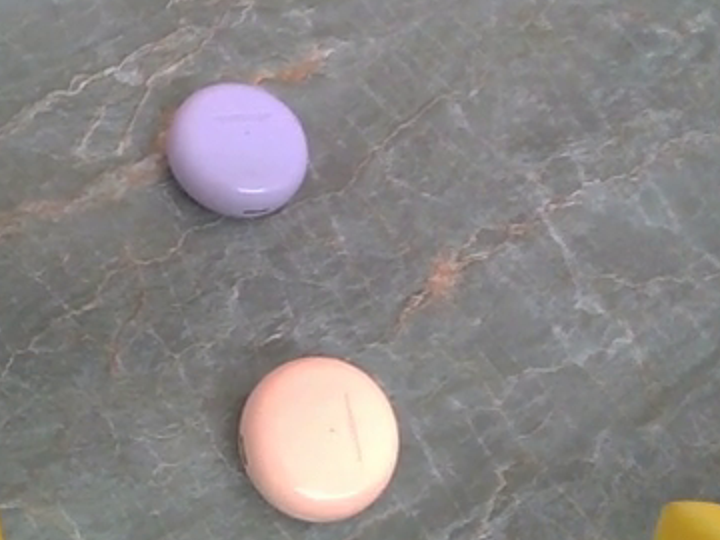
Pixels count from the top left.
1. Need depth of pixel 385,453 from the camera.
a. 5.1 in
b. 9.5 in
b. 9.5 in
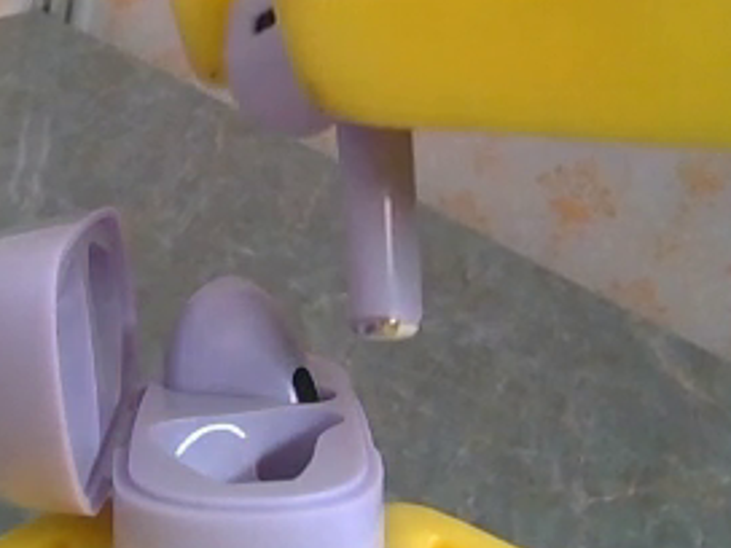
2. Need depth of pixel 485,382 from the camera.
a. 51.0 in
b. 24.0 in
b. 24.0 in
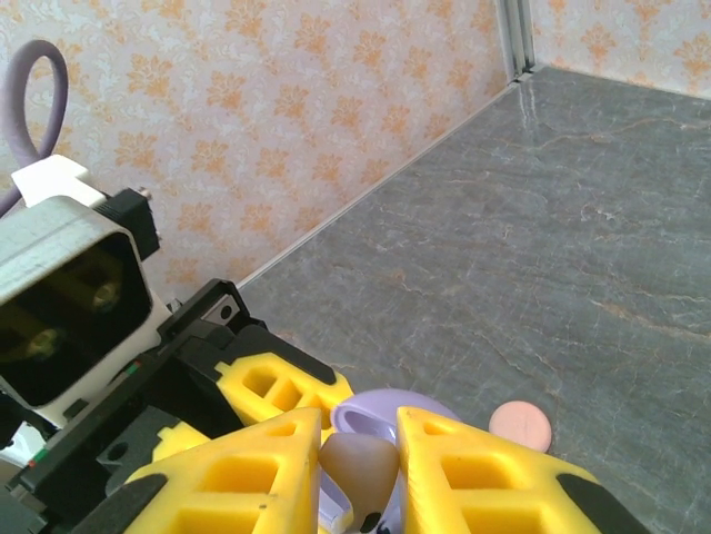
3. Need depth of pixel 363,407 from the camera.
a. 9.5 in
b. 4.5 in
b. 4.5 in
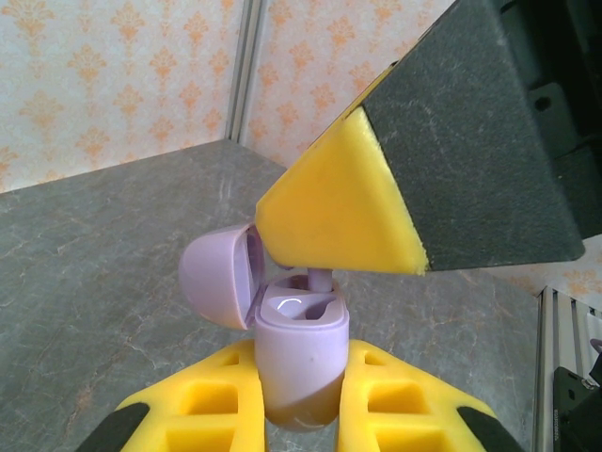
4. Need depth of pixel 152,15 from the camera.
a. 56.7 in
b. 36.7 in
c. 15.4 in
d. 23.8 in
d. 23.8 in
